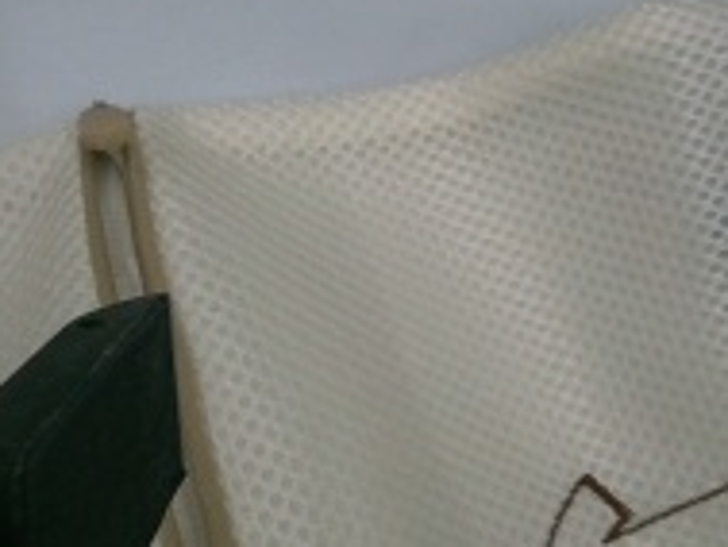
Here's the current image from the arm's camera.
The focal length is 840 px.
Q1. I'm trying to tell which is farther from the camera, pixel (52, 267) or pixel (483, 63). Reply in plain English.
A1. Of pixel (52, 267) and pixel (483, 63), the one sitting further away is pixel (483, 63).

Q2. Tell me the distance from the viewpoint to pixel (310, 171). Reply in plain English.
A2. Pixel (310, 171) is at a depth of 21.0 cm.

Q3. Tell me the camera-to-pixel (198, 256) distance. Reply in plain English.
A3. Pixel (198, 256) appears at a camera distance of 18.9 cm.

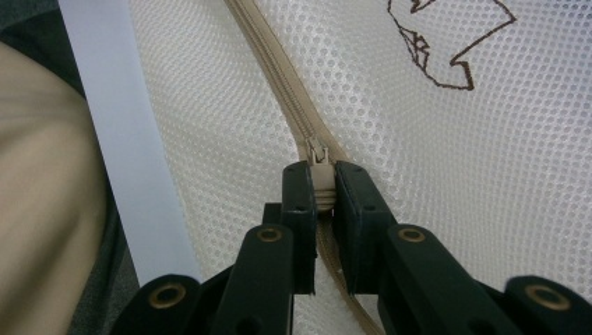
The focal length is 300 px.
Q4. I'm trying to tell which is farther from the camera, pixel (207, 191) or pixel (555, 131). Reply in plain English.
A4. Of pixel (207, 191) and pixel (555, 131), the one sitting further away is pixel (555, 131).

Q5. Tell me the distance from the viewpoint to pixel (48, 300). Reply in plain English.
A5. Pixel (48, 300) is at a depth of 17.6 cm.

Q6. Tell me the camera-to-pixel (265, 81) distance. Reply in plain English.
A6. Pixel (265, 81) appears at a camera distance of 12.0 cm.

